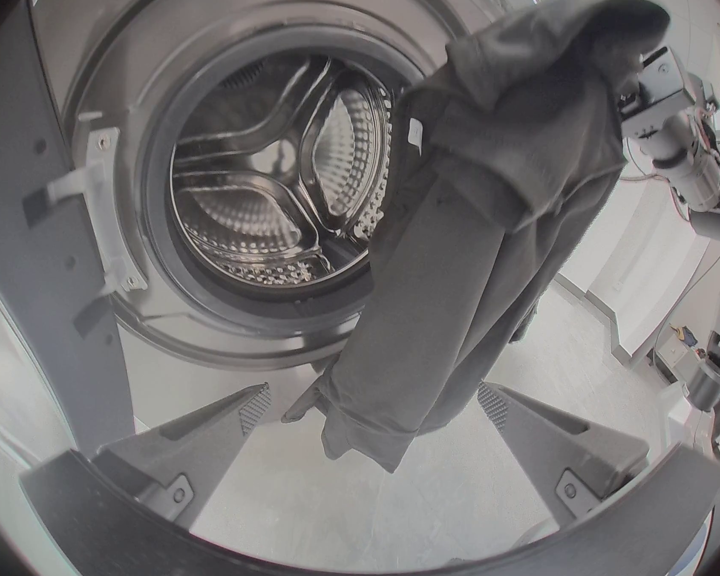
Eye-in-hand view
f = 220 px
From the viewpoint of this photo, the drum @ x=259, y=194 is 0.412 metres away.
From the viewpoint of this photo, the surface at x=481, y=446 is 0.472 metres away.
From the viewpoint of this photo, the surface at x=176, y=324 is 0.185 metres away.
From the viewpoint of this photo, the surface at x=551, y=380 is 0.704 metres away.
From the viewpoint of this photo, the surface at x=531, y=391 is 0.644 metres away.
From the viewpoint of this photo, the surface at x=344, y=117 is 0.404 metres away.
